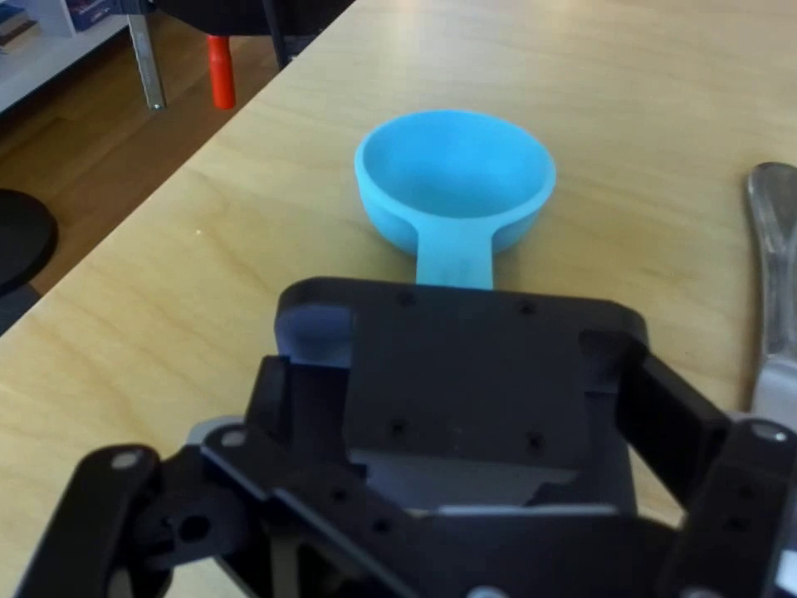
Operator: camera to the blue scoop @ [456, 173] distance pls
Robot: about 24.2 centimetres
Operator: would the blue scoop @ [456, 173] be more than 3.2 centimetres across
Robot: yes
